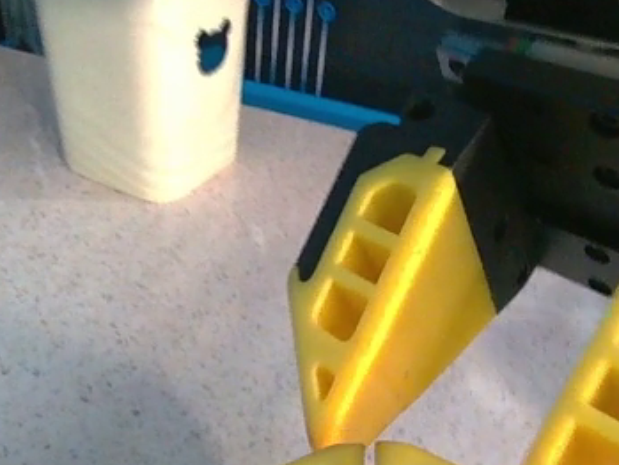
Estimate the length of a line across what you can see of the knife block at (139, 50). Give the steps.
True size: about 14.9 cm
Opposite edges: (45, 50), (243, 50)
Size in pixels = 243 - 45 = 198 px
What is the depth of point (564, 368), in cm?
45.7
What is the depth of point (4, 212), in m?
0.53
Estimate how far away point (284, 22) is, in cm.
74.1
